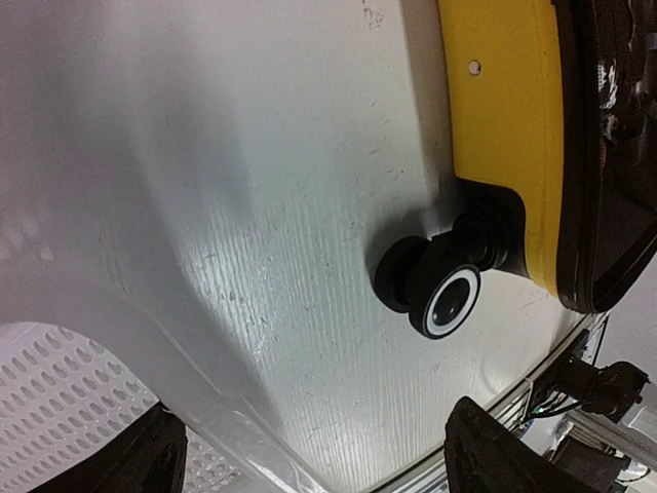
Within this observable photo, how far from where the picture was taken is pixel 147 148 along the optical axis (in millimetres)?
149

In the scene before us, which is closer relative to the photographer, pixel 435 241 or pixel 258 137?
pixel 258 137

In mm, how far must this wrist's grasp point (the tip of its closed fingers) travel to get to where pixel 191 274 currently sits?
110

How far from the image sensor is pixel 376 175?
0.212m

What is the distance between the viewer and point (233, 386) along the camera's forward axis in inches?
7.94

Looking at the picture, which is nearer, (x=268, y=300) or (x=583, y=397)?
(x=268, y=300)

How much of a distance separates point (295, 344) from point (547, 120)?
0.195 metres

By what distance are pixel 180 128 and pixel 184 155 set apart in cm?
1.3

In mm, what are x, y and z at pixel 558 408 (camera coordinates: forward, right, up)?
(452, 404, -282)

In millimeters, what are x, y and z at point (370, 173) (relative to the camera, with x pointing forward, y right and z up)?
(209, 30, 41)

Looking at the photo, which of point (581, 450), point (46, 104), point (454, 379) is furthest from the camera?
point (581, 450)

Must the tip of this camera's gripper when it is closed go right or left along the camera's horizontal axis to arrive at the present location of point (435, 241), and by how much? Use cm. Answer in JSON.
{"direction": "right", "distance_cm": 7.3}

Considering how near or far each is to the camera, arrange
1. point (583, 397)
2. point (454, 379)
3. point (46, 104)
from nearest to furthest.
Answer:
point (46, 104)
point (454, 379)
point (583, 397)

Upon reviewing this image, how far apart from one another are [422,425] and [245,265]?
0.259 meters

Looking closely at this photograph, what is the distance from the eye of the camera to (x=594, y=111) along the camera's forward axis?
0.392 feet

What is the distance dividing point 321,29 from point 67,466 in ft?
1.045

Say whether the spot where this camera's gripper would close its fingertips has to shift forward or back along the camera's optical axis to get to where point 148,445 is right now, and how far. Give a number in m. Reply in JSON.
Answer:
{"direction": "back", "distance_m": 0.023}

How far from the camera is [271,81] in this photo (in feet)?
0.551

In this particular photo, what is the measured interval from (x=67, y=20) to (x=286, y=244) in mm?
168

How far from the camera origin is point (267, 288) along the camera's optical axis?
0.196 metres

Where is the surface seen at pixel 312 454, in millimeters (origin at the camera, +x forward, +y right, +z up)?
(251, -6, -174)

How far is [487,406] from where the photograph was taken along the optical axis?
0.378m

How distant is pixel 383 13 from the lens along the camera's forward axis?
0.186 m

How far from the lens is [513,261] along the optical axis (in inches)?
8.07

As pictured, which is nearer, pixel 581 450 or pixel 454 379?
pixel 454 379

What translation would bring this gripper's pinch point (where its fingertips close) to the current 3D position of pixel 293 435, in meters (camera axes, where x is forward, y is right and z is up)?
(0.142, -0.019, -0.093)

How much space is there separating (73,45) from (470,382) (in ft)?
1.407
